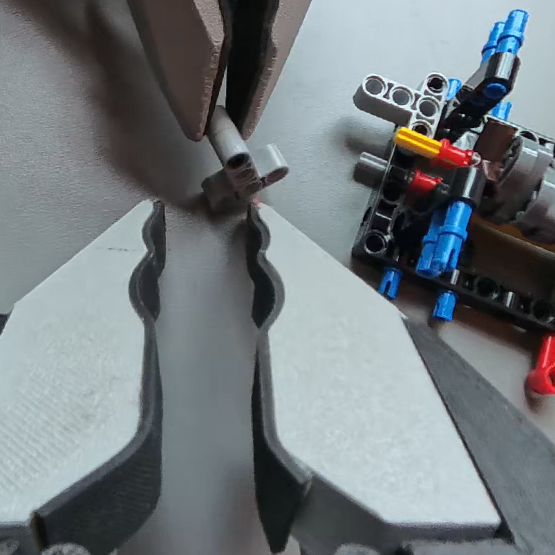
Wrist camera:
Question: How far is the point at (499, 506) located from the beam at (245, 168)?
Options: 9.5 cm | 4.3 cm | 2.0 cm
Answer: 9.5 cm

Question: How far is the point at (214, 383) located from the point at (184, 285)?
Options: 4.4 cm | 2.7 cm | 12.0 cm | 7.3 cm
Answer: 2.7 cm

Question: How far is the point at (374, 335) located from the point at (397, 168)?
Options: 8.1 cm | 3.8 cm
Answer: 8.1 cm

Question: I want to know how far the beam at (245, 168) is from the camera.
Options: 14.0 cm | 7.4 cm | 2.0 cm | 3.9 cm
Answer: 14.0 cm

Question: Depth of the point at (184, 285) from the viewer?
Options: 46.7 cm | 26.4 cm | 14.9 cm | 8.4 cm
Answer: 14.9 cm

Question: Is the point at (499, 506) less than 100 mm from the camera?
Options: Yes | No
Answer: Yes

